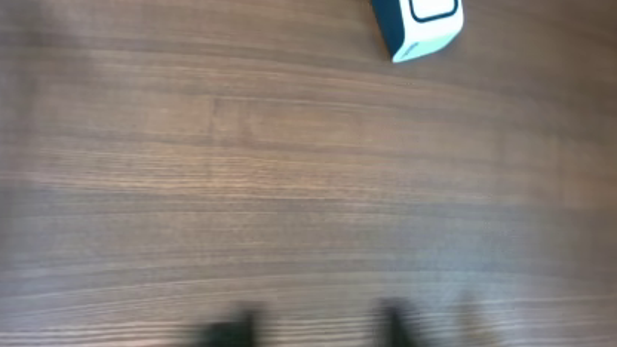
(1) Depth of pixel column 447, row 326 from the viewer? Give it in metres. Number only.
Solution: 0.551
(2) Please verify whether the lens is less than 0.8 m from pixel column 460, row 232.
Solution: Yes.
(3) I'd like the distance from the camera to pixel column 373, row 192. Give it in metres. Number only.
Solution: 0.546
